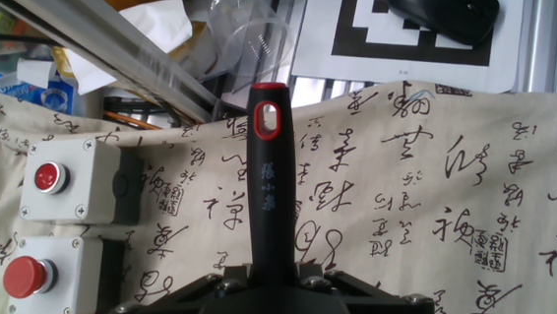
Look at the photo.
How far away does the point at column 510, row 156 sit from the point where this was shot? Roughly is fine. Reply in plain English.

15 in.

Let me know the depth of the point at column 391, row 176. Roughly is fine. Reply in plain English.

16 in from the camera.

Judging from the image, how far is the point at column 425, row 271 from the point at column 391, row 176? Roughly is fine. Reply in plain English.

Straight line: 3 in.

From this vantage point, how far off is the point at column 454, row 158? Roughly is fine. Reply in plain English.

About 16 in.

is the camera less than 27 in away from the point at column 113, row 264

yes

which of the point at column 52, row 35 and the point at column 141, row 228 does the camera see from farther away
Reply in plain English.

The point at column 141, row 228 is more distant.

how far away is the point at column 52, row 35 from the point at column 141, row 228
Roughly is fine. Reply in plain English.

Looks like 10 in.

